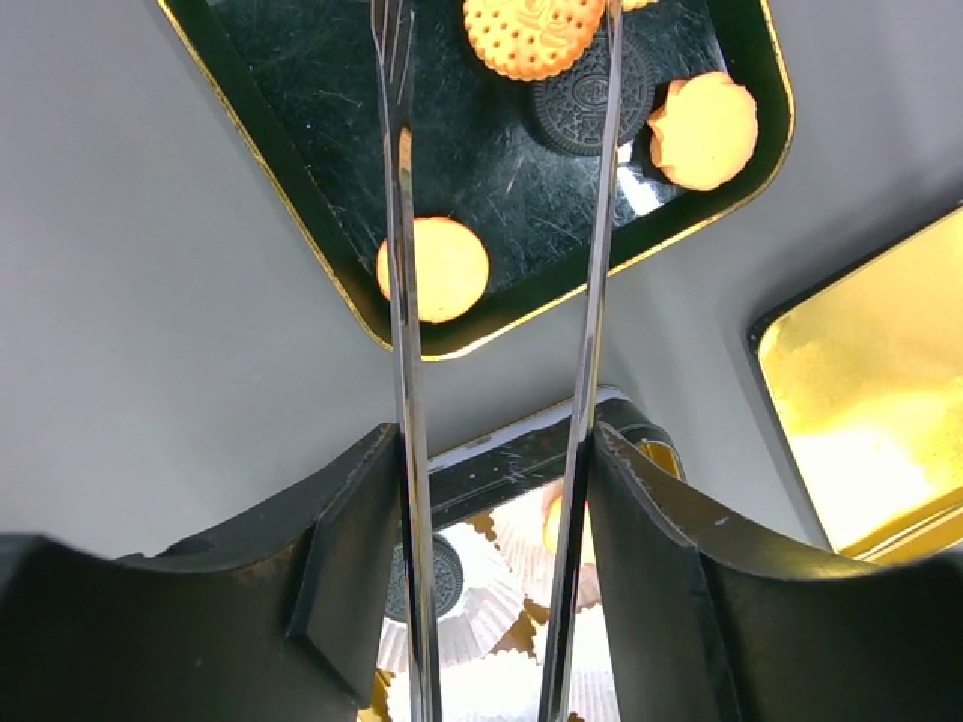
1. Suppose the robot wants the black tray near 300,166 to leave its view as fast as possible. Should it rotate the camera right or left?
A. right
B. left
A. right
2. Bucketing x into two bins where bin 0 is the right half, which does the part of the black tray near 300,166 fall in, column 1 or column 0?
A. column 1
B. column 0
A. column 1
